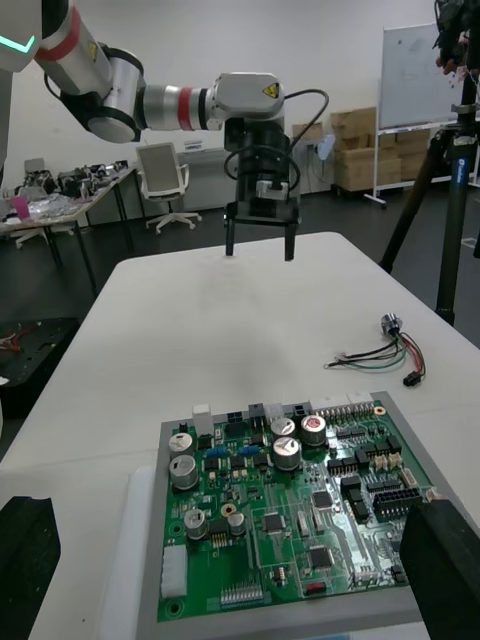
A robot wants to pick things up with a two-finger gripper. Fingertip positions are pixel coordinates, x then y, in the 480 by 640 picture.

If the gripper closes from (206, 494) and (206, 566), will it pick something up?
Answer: Yes

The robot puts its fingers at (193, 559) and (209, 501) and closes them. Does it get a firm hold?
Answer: Yes

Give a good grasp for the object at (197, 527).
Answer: [[188, 502], [245, 557]]

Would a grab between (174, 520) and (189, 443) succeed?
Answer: No

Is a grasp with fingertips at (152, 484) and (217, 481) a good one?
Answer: Yes

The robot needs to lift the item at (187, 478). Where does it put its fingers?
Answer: [[157, 487], [213, 468]]

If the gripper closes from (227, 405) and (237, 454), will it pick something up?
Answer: Yes

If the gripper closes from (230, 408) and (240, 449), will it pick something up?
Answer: Yes

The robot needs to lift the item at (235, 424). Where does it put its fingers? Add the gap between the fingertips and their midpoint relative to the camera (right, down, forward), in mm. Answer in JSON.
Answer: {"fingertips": [[234, 405], [238, 451]], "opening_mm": 50, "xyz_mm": [1, 83, 307]}

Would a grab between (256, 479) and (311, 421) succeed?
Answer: No

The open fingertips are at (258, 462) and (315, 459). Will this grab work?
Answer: Yes

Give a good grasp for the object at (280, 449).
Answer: [[265, 467], [308, 453]]

